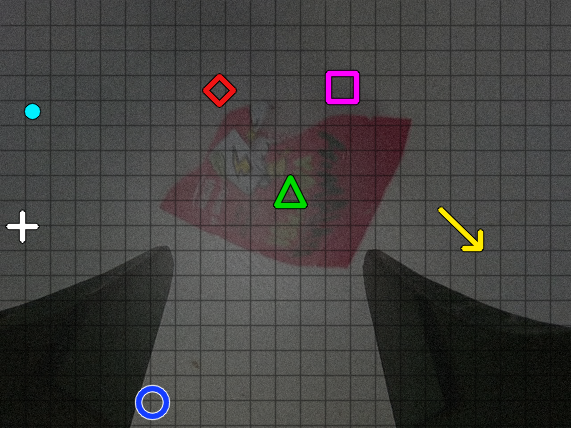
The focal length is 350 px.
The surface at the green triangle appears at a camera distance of 5.6 inches.
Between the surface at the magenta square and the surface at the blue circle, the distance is 8.9 inches.
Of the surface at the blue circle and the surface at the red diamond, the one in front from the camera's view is the surface at the red diamond.
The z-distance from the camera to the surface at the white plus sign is 7.2 inches.
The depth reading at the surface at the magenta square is 6.3 inches.
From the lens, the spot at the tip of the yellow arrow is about 7.6 inches away.
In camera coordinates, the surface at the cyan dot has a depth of 6.3 inches.
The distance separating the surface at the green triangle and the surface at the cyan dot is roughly 5.0 inches.
